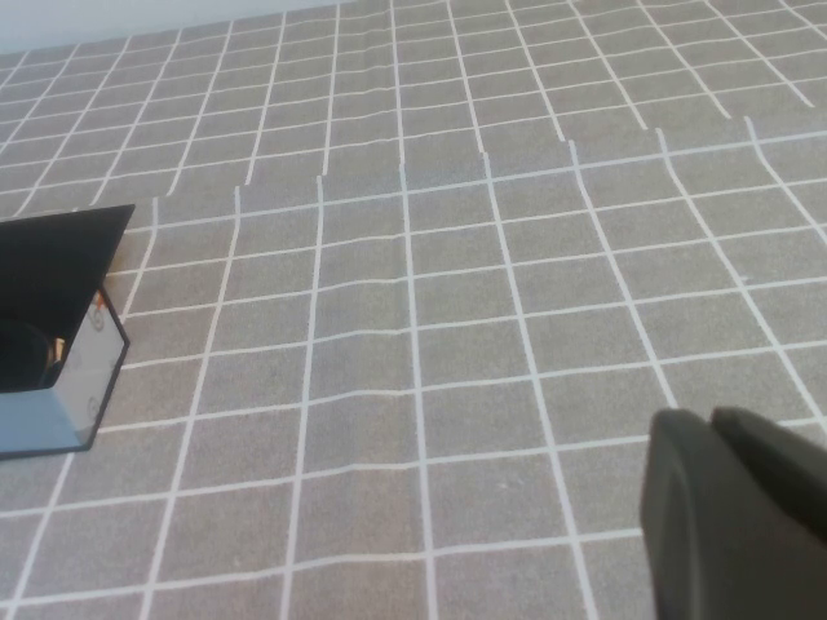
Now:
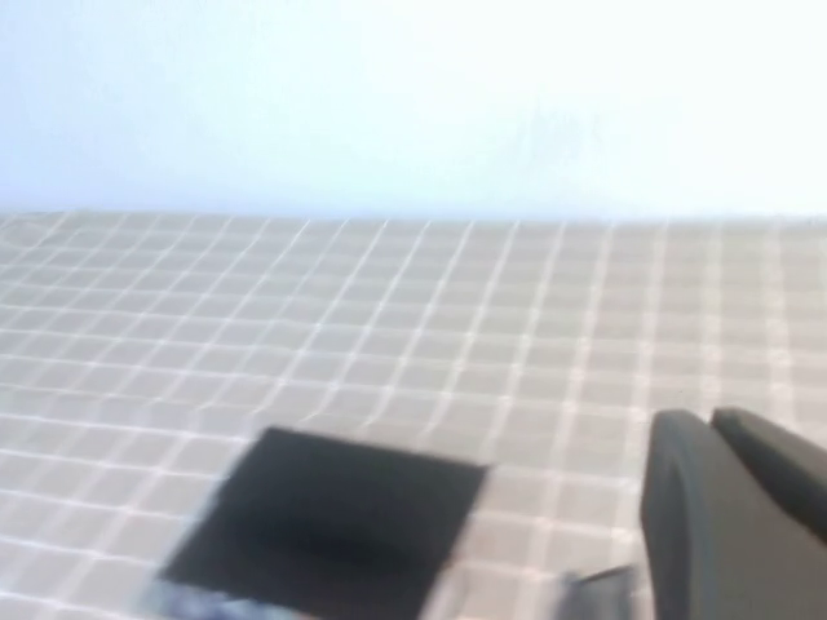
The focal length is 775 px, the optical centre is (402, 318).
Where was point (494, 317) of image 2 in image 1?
[162, 102]
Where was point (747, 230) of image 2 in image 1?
out of view
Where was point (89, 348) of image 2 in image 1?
out of view
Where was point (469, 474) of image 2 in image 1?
[114, 212]
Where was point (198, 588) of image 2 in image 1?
out of view
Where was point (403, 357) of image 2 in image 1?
[52, 155]
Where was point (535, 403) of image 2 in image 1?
[211, 164]
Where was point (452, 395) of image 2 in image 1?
[113, 176]
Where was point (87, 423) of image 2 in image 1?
out of view
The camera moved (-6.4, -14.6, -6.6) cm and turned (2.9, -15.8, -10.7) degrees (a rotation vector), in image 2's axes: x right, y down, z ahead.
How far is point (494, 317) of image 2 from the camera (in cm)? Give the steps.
In image 1: (162, 102)
Lens distortion: small
Without the rotation = (162, 102) rotated by (-2.9, 15.8, 10.7) degrees = (421, 132)
Disparity in y = 132 - 317 = -185 px
Pixels from centre = 132 - 318 = -186 px
Depth = (focal length × move down - pixels from centre × move ahead) / disparity = (775 × (-14.6) - (-186) × (-6.6)) / (-185) = (-11315 - 1227.6) / (-185) = -12542.6 / (-185) = 67.8 cm
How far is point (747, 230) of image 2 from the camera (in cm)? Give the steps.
In image 1: out of view, so can't triangulate
Estimated depth ≈ 73.2 cm
